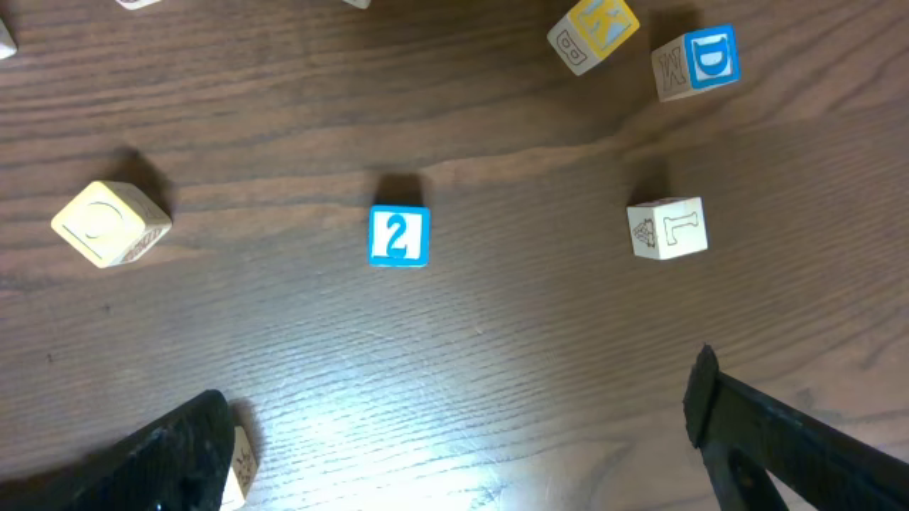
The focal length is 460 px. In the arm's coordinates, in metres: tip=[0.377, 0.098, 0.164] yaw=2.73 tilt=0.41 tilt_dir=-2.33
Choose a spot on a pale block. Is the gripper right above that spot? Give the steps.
Pale block: pixel (111, 222)
Going straight down, the gripper lands at: (407, 301)
Offset right in the image: about -0.137 m
Offset up in the image: about 0.043 m
Image right, in the arm's axes = (cos(yaw), sin(yaw)) = (cos(2.73), sin(2.73)) = (-0.916, 0.400)
Image up, in the arm's axes = (-sin(yaw), cos(yaw)) = (-0.400, -0.916)
Move = offset right * image right + offset up * image up = -0.137 * (-0.916, 0.400) + 0.043 * (-0.400, -0.916) = (0.108, -0.094) m
New position = tip + move = (0.377, 0.098) + (0.108, -0.094) = (0.485, 0.004) m
Length of the move = sqrt(0.108^2 + (-0.094)^2) = 0.143 m
Lined up (within 0.02 m)? 0.143 >= 0.02, so no
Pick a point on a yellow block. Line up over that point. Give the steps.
Yellow block: pixel (604, 26)
Going straight down, the gripper lands at: (407, 301)
Offset right in the image: about 0.099 m
Offset up in the image: about 0.147 m
Image right, in the arm's axes = (cos(yaw), sin(yaw)) = (cos(2.73), sin(2.73)) = (-0.916, 0.400)
Image up, in the arm's axes = (-sin(yaw), cos(yaw)) = (-0.400, -0.916)
Move = offset right * image right + offset up * image up = 0.099 * (-0.916, 0.400) + 0.147 * (-0.400, -0.916) = (-0.149, -0.095) m
New position = tip + move = (0.377, 0.098) + (-0.149, -0.095) = (0.228, 0.003) m
Length of the move = sqrt((-0.149)^2 + (-0.095)^2) = 0.177 m
Already lined up (within 0.02 m)? 0.177 >= 0.02, so no
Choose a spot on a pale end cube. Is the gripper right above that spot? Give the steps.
Pale end cube: pixel (245, 467)
Going straight down, the gripper lands at: (407, 301)
Offset right in the image: about -0.088 m
Offset up in the image: about -0.089 m
Image right, in the arm's axes = (cos(yaw), sin(yaw)) = (cos(2.73), sin(2.73)) = (-0.916, 0.400)
Image up, in the arm's axes = (-sin(yaw), cos(yaw)) = (-0.400, -0.916)
Move = offset right * image right + offset up * image up = -0.088 * (-0.916, 0.400) + (-0.089) * (-0.400, -0.916) = (0.116, 0.046) m
New position = tip + move = (0.377, 0.098) + (0.116, 0.046) = (0.493, 0.144) m
Length of the move = sqrt(0.116^2 + 0.046^2) = 0.125 m
Lined up (within 0.02 m)? 0.125 >= 0.02, so no
